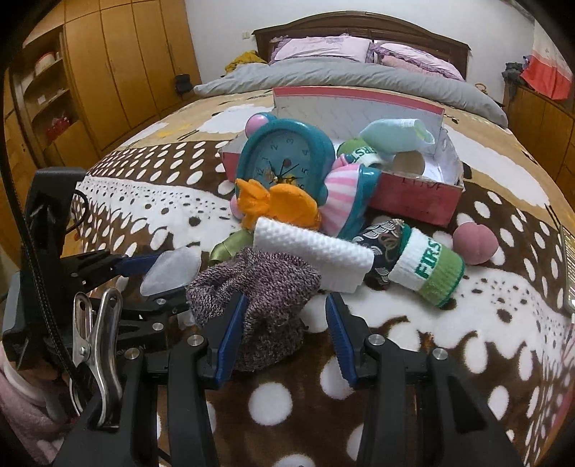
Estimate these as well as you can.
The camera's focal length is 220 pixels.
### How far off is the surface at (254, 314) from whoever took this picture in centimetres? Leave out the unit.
10.5

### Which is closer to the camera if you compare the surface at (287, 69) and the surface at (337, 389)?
surface at (337, 389)

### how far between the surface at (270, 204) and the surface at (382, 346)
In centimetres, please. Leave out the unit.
11.6

